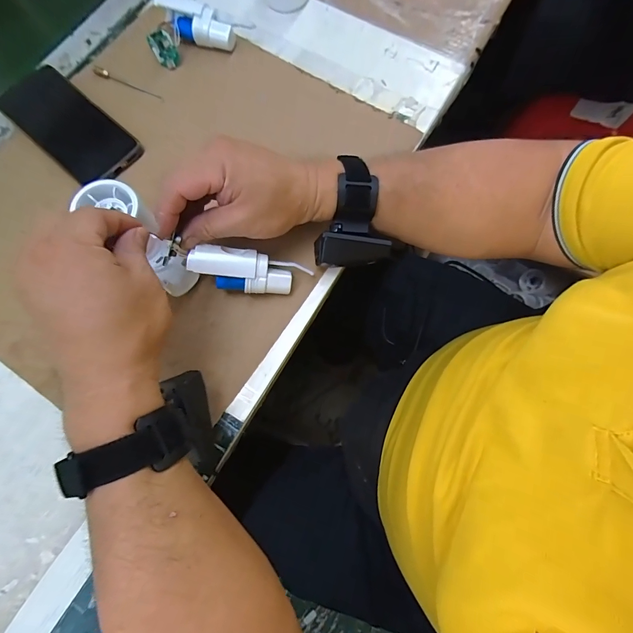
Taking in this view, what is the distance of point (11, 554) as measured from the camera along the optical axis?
0.927 feet

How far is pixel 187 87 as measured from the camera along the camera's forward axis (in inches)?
16.00

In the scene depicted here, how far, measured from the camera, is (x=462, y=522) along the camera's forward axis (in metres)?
0.227

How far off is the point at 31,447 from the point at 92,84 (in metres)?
0.399

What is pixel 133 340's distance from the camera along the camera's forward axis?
211 millimetres

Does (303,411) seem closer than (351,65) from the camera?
No

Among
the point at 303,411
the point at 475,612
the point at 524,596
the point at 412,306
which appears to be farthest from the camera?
the point at 303,411

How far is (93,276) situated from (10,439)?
0.728 ft

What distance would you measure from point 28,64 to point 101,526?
1039mm

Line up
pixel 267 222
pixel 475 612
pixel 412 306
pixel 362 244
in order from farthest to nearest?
pixel 412 306, pixel 362 244, pixel 267 222, pixel 475 612

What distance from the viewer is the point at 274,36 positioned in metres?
0.422

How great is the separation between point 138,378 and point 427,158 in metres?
0.287

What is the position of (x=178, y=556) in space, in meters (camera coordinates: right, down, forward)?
(-0.077, 0.133, 0.189)

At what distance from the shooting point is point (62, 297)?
19.2cm

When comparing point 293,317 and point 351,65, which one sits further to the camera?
point 351,65

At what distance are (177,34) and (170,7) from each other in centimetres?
2.5

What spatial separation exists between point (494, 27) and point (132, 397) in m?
0.577

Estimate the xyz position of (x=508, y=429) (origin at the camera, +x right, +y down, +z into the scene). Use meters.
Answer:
(0.134, 0.079, 0.238)

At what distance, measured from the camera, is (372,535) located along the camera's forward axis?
1.311ft

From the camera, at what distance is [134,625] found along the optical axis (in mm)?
175

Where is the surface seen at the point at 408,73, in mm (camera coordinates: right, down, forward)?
(109, -287, 404)

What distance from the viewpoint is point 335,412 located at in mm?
1031
